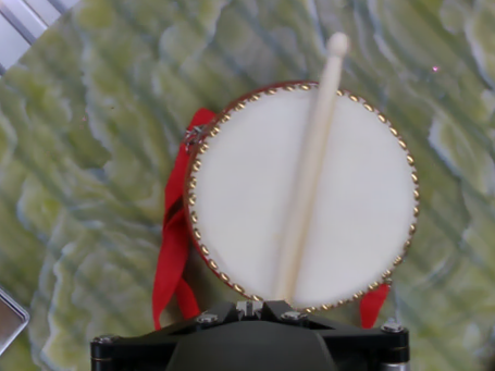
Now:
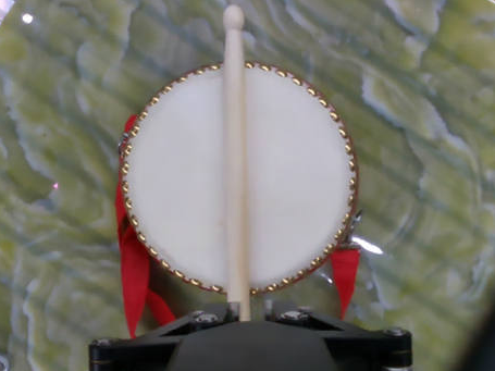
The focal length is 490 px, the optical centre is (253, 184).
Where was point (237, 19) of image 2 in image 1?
[343, 47]
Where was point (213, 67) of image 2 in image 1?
[304, 87]
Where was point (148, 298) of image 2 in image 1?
[178, 287]
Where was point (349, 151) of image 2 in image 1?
[417, 197]
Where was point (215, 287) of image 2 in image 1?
[256, 297]
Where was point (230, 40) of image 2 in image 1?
[330, 66]
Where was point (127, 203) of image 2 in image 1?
[191, 199]
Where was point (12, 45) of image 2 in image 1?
[99, 12]
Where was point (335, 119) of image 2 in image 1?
[410, 162]
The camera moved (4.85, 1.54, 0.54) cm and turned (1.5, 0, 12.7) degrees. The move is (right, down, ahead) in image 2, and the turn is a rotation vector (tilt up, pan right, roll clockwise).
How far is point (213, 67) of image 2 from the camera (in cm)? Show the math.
Match in image 1: (304, 87)
Lens distortion: small
Corrected for the turn = (304, 87) rotated by (-1.5, 0, -12.7) degrees = (283, 91)
Disparity in x = 283 - 213 = 70 px
Pixels from centre = 283 - 253 = 30 px
Depth = (focal length × move right - pixels from centre × move ahead) / disparity = (490 × 4.85 - 30 × 0.54) / 70 = (2376.5 - 16.2) / 70 = 2360.3 / 70 = 33.7 cm
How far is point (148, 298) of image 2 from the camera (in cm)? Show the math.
Match in image 1: (178, 287)
Lens distortion: small
Corrected for the turn = (178, 287) rotated by (-1.5, 0, -12.7) degrees = (204, 314)
Disparity in x = 204 - 148 = 56 px
Pixels from centre = 204 - 253 = -49 px
Depth = (focal length × move right - pixels from centre × move ahead) / disparity = (490 × 4.85 - (-49) × 0.54) / 56 = (2376.5 - (-26.46)) / 56 = 2402.96 / 56 = 42.9 cm
